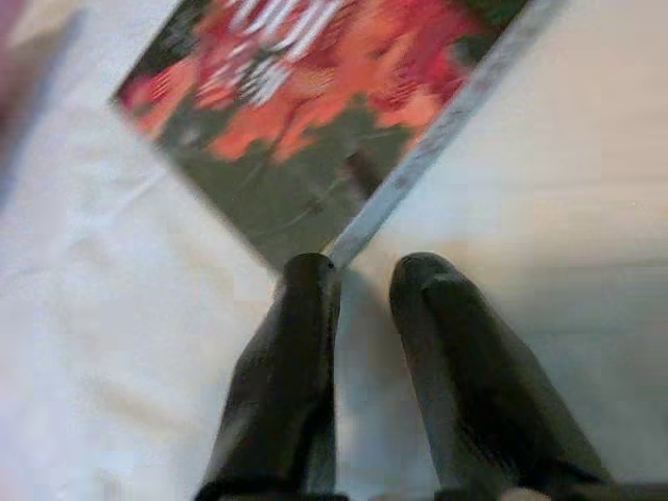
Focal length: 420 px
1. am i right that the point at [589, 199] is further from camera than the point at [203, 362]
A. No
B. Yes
A.
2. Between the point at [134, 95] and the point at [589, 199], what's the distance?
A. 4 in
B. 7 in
B.
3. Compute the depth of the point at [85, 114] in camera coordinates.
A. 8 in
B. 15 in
A.
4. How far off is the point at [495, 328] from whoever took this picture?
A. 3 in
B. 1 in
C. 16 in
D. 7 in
A.
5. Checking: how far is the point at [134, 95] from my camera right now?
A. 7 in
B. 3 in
A.
